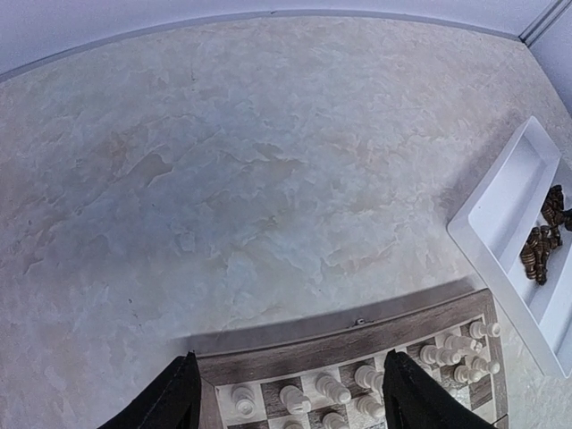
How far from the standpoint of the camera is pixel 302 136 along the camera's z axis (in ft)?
1.008

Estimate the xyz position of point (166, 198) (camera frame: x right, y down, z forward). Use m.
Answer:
(-0.106, -0.014, 0.265)

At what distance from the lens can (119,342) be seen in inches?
8.69

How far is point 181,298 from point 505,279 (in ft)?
1.006

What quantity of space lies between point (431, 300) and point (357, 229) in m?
0.103

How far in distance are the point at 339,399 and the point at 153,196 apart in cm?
22.2

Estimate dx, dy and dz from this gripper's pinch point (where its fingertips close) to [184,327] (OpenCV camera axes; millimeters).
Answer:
(-84, 40, 141)

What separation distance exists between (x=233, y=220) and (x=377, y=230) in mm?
133

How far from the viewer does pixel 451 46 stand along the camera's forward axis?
41.7cm

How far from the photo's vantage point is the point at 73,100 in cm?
27.7

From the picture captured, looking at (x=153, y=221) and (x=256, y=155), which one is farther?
(x=256, y=155)

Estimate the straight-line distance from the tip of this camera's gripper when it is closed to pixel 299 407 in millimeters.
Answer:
112

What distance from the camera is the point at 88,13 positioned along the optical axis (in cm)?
28.5

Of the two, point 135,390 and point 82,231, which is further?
point 82,231

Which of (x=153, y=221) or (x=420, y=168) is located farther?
(x=420, y=168)

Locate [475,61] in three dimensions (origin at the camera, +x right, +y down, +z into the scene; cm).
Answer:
(31.7, -25.8, 42.0)

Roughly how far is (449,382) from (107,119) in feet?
1.362

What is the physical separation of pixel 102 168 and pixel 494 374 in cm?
43.3

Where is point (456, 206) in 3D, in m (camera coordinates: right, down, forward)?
(0.188, -0.009, 0.316)

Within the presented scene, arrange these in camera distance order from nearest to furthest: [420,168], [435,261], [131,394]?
[131,394]
[435,261]
[420,168]

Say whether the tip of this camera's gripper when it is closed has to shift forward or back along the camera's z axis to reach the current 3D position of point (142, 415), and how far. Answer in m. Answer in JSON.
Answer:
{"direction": "back", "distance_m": 0.036}

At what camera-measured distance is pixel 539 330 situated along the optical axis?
247 millimetres

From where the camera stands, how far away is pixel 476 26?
0.481 metres

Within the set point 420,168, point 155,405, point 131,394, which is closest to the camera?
point 155,405

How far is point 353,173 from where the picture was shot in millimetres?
304

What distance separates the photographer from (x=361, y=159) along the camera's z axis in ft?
1.021

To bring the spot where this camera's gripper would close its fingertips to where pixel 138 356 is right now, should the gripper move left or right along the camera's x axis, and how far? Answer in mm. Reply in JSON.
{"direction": "left", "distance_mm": 122}
